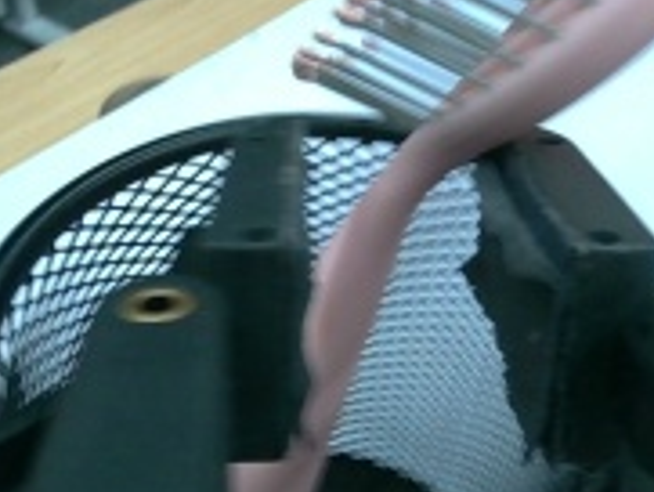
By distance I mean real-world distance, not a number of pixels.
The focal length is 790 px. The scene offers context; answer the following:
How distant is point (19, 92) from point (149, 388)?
33.2 centimetres

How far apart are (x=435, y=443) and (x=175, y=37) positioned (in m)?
0.290

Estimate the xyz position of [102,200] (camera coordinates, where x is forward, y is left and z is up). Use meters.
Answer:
(0.129, 0.037, 0.007)

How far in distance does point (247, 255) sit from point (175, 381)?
0.018m

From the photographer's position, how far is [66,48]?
1.285ft

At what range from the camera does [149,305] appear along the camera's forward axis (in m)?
0.078

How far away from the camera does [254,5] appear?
42.5 centimetres

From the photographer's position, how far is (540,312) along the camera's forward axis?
3.33 inches

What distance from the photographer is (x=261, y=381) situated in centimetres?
8.3

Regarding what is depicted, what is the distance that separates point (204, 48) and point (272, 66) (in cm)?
6.9

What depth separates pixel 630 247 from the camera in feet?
0.253

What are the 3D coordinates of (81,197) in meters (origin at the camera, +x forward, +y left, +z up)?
(0.125, 0.039, 0.008)

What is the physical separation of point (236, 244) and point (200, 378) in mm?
18

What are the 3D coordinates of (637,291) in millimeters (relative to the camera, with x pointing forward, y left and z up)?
(78, -31, -5)

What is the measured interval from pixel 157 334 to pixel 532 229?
4.2 centimetres

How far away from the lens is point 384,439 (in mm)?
179

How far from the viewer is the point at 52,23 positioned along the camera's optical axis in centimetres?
168.2

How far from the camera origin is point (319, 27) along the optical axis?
0.362 metres
